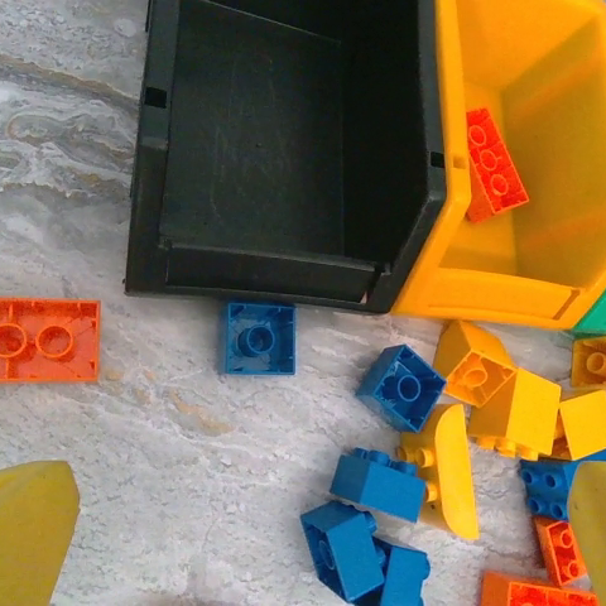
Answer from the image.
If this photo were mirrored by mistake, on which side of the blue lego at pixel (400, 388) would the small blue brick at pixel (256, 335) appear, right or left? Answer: right
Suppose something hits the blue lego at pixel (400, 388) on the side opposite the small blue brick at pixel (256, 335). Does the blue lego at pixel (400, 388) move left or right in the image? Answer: left
